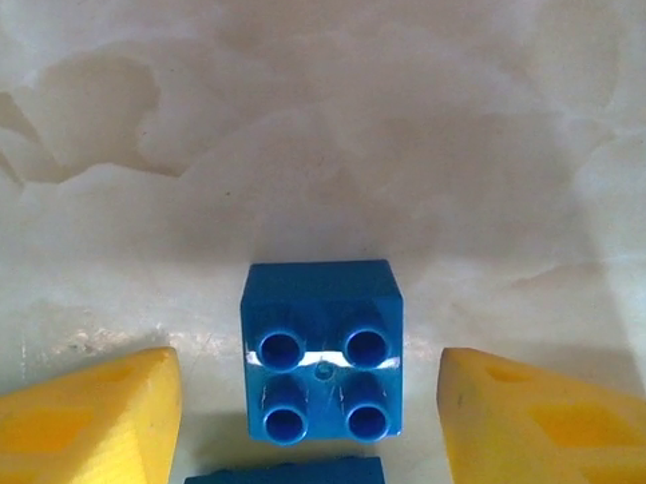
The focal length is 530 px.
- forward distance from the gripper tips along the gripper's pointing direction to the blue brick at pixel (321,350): 0.8 cm
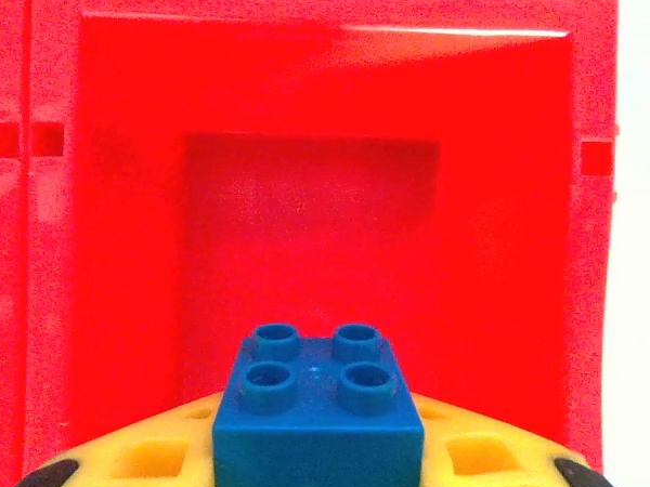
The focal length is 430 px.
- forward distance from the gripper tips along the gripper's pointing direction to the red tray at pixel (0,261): 0.9 cm
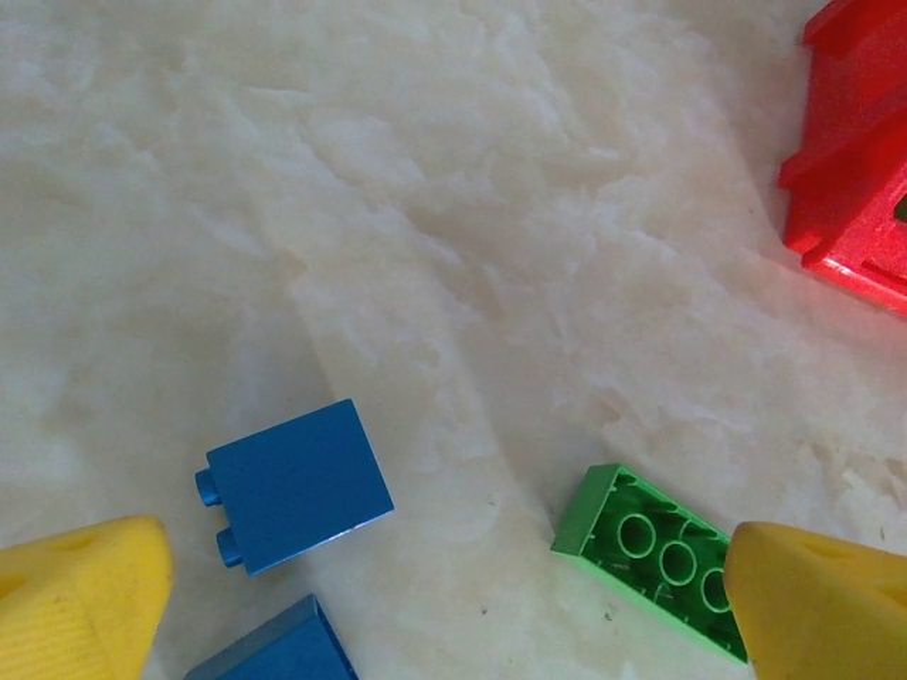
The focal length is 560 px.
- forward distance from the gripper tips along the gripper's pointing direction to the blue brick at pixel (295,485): 4.0 cm
